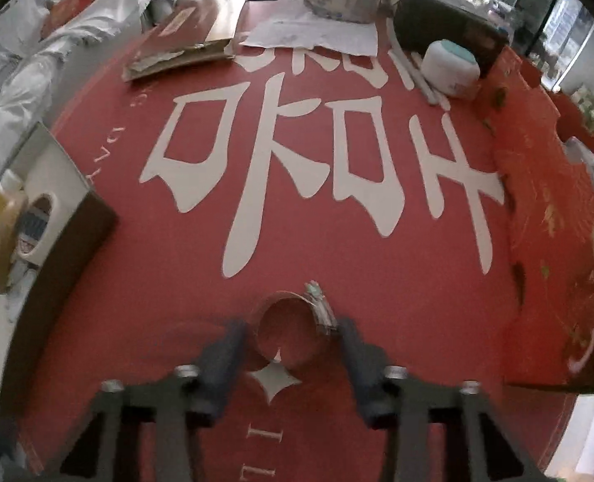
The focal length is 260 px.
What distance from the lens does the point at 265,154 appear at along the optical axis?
6.43 inches

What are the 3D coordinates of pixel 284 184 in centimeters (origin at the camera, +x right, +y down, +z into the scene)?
(-0.8, -3.5, 15.5)

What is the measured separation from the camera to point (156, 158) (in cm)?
16.2

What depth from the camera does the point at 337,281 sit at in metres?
0.135

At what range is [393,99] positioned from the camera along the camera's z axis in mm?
195

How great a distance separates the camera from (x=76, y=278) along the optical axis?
0.408ft

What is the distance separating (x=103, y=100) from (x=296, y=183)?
25.9cm

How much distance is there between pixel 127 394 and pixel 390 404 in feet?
0.265

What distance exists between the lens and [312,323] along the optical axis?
126 mm

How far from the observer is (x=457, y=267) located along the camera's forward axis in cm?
14.0

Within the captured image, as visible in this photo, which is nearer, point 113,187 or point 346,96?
point 113,187

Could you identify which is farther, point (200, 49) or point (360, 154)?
point (200, 49)

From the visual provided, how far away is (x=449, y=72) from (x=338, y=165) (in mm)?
175

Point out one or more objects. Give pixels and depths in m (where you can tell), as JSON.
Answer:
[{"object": "red patterned bag", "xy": [556, 231]}, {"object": "brown envelope", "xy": [190, 41]}, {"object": "metal hose clamp", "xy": [289, 318], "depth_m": 0.126}, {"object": "red tablecloth", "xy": [372, 289], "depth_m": 0.134}, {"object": "teal lid", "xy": [455, 50]}]

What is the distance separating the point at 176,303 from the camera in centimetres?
12.7

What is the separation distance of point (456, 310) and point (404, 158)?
110mm

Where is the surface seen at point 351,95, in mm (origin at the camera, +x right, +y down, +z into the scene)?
(47, -125, 192)

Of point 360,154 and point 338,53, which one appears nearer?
point 360,154
